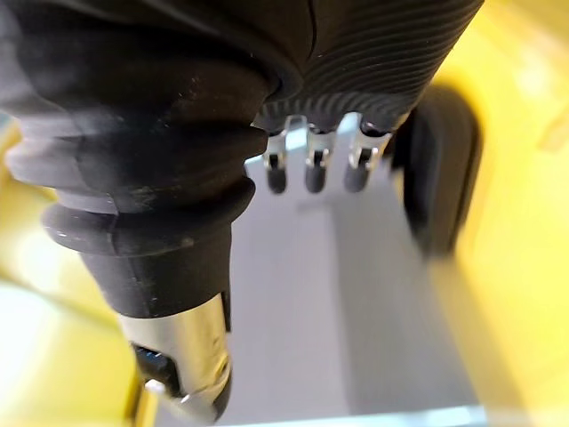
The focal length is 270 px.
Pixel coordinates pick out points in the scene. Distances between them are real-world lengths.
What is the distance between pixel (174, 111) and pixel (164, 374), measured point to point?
roughly 8.3 cm

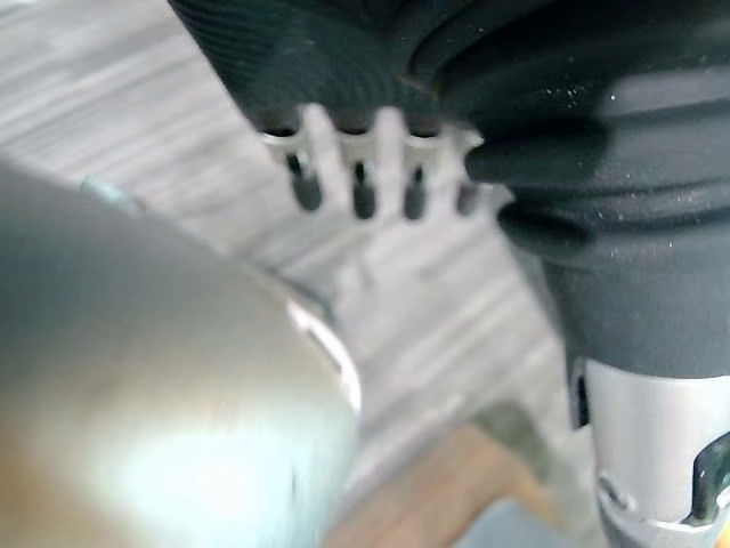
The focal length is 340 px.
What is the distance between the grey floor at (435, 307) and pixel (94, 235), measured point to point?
roughly 59.7 cm

